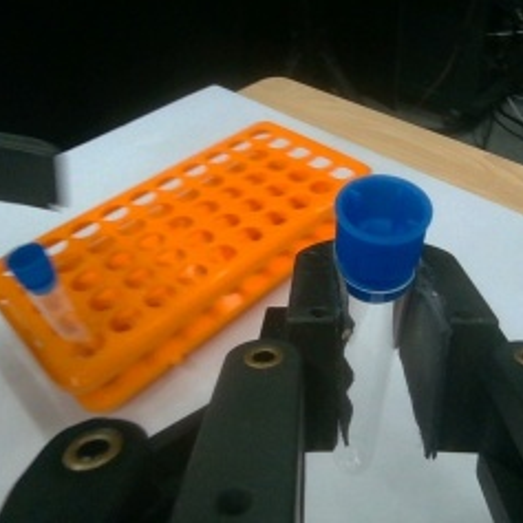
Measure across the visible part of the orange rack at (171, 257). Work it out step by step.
Physical size ≈ 23.9 cm
Opposite edges: (32, 351), (317, 144)
Size in the image = √((317 − 32)² + (351 − 144)²) = 352 px
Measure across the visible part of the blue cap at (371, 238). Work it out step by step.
Physical size ≈ 1.2 cm
Opposite edges: (336, 238), (422, 238)
Size in the image = 422 − 336 = 86 px
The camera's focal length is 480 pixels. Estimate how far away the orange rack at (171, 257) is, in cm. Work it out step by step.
Distance from the camera = focal length × physical size / size in the image = 480 × 23.9 / 352 = 32.6 cm
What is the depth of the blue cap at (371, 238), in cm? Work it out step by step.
Distance from the camera = focal length × physical size / size in the image = 480 × 1.2 / 86 = 6.7 cm
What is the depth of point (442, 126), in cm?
164.7
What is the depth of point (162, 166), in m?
0.456
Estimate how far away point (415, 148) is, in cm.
49.6
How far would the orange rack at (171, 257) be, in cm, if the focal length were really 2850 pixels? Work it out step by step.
Distance from the camera = focal length × physical size / size in the image = 2850 × 23.9 / 352 = 193.5 cm
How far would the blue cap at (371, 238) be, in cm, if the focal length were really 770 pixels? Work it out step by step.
Distance from the camera = focal length × physical size / size in the image = 770 × 1.2 / 86 = 10.7 cm
